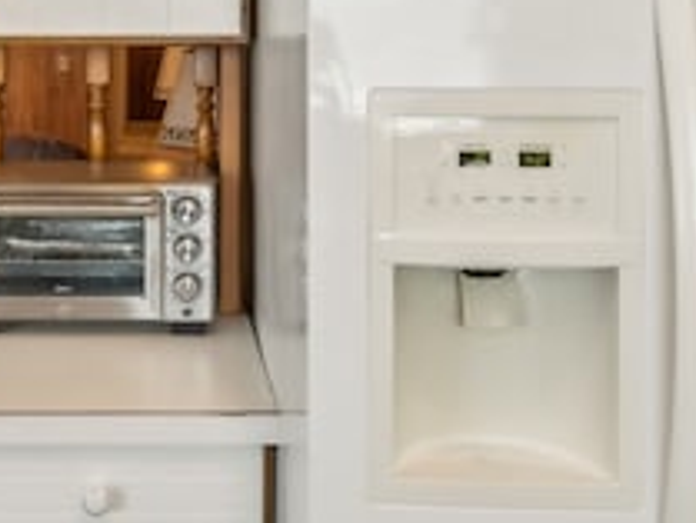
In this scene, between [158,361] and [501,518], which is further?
[158,361]

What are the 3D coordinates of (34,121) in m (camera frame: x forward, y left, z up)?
(5.52, 1.29, 0.57)

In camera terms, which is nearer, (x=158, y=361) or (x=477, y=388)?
(x=477, y=388)

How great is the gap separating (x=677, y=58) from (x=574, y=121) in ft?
0.40

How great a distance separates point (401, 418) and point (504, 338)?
0.15 meters

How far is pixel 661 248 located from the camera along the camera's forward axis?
58.6 inches

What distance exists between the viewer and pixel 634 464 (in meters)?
1.52

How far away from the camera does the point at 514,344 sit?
1600 millimetres

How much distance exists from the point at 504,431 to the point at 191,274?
70 cm

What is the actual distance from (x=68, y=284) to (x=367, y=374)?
0.79 meters

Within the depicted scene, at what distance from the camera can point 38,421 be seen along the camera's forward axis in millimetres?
1765

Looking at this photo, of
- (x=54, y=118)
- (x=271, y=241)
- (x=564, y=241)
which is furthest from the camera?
(x=54, y=118)

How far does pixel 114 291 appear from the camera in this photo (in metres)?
2.16

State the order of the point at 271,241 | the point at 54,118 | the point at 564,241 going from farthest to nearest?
the point at 54,118 → the point at 271,241 → the point at 564,241

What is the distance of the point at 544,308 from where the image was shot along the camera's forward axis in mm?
1593

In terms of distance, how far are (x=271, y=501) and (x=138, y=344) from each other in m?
0.43

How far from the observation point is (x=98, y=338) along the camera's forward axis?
7.17 feet

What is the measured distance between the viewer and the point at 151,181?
2.14m

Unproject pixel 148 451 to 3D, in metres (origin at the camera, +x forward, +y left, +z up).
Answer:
(1.81, 0.26, -0.25)

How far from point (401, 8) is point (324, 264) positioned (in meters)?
0.29

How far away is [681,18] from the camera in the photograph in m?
1.43

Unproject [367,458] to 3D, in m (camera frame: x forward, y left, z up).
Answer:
(1.53, -0.02, -0.21)

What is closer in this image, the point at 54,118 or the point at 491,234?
the point at 491,234
